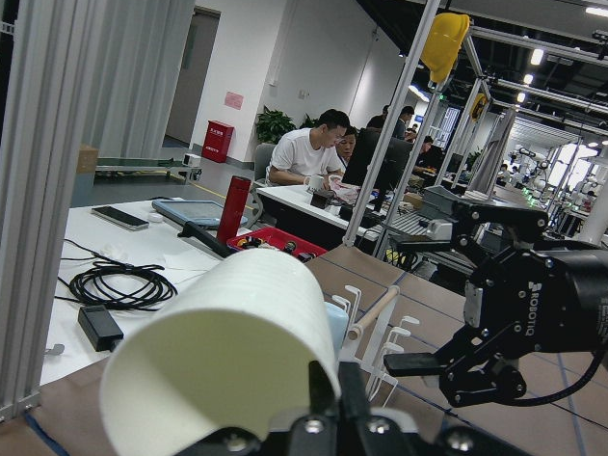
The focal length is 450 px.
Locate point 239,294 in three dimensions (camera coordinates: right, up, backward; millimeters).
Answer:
(-21, -21, -144)

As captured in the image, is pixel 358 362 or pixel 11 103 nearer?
pixel 11 103

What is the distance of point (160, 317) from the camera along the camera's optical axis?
0.140 metres

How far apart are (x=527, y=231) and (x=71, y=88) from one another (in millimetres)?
406

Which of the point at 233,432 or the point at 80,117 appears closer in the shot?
the point at 233,432

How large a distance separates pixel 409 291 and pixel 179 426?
48.37 inches

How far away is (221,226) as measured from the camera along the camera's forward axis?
4.705ft

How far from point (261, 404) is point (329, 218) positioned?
201.4cm

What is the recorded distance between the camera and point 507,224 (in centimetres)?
29.9

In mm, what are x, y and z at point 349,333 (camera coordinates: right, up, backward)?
(60, -139, -591)

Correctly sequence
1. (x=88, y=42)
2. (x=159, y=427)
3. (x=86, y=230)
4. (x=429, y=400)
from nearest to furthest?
(x=159, y=427)
(x=88, y=42)
(x=429, y=400)
(x=86, y=230)

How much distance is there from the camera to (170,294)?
1.037 meters

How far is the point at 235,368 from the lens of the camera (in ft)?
0.645

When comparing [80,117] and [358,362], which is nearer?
[80,117]

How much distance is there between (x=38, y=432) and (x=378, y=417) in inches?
20.99

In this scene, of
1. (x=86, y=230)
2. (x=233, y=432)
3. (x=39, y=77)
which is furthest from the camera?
(x=86, y=230)

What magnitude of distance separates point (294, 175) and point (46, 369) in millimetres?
2367

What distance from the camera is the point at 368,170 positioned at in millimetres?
1493

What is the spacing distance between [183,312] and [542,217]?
10.33 inches

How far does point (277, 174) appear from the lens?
117.97 inches

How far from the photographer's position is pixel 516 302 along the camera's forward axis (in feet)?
1.010

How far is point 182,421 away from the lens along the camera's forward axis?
0.541ft

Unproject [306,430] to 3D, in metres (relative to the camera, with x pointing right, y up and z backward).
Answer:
(0.001, -0.050, -0.111)
